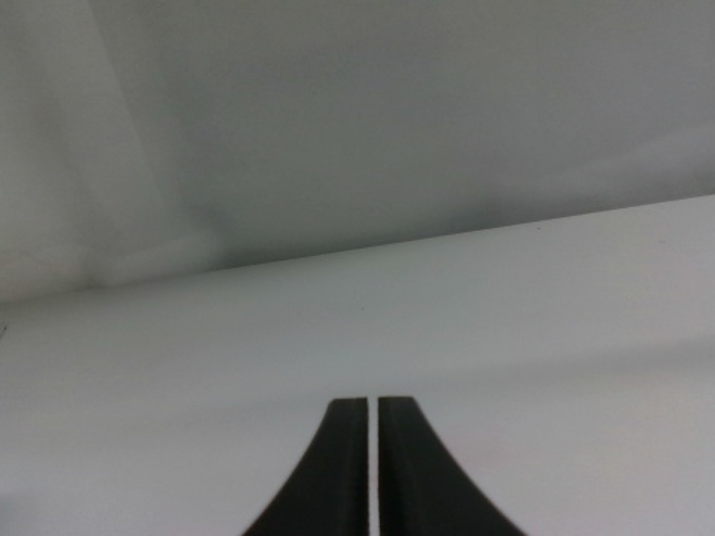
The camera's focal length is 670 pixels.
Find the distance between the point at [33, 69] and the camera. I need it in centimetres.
55.8cm
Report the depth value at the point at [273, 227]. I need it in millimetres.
633mm
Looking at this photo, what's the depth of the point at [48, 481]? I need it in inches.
16.2in
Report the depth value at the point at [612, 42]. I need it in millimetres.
529mm
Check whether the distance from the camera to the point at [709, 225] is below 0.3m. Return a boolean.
false
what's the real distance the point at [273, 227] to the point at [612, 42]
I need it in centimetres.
32.7cm
